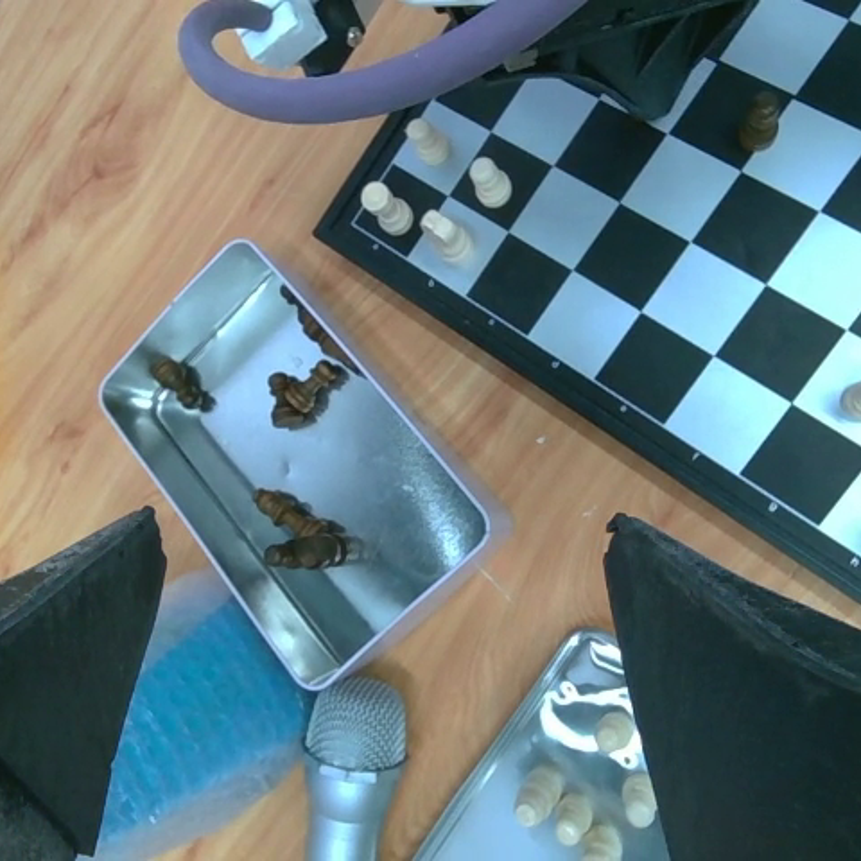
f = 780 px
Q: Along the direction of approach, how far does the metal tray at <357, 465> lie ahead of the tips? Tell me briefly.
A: That'd be 15.6 cm.
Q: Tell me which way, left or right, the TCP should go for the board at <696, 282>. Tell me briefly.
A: Right, that's it.
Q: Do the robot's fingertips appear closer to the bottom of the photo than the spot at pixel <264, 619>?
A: No.
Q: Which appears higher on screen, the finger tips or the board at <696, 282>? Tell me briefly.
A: The board at <696, 282> is higher in the photo.
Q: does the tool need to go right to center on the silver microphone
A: no
